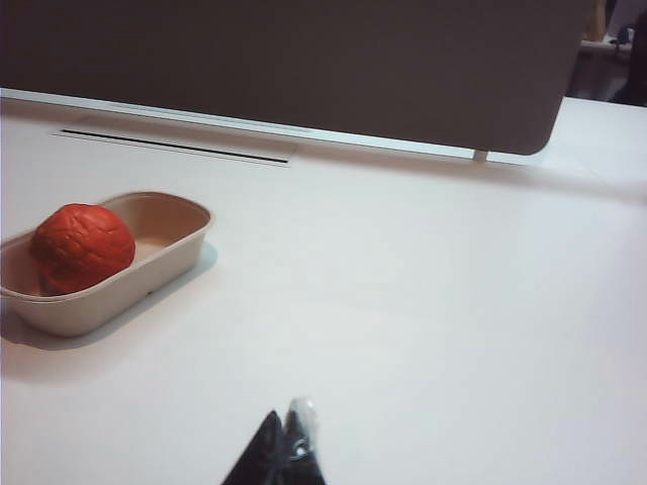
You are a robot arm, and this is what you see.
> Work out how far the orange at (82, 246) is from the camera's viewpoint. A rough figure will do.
Approx. 35cm.
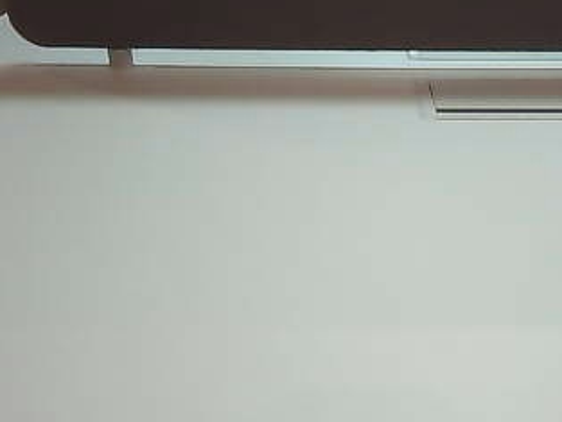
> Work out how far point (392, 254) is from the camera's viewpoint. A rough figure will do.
Approx. 49cm.
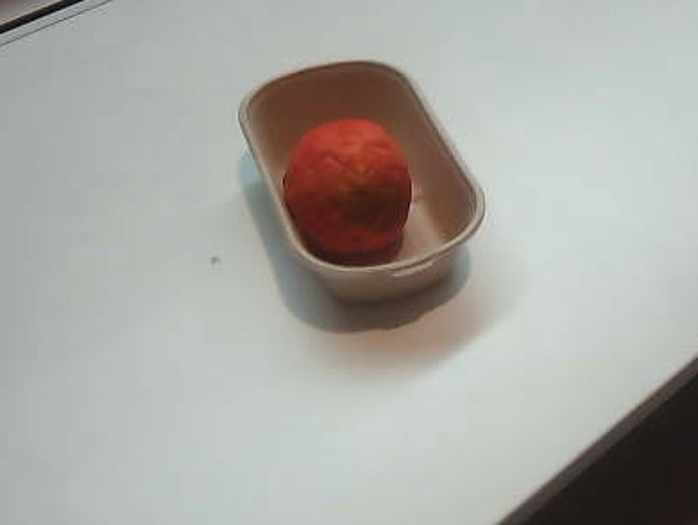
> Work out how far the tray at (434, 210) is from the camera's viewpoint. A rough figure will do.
Approx. 50cm.
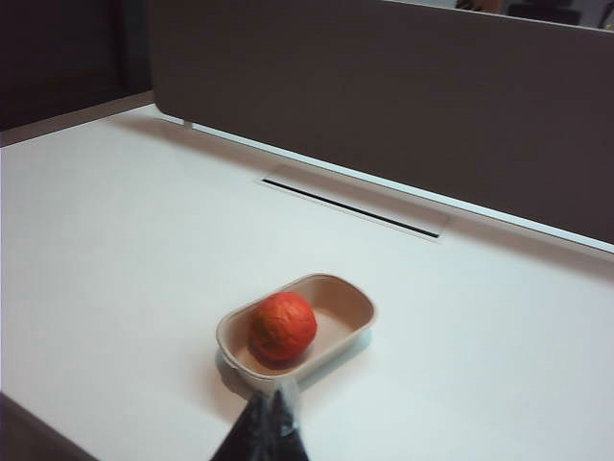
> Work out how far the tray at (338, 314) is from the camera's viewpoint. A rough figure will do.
Approx. 57cm.
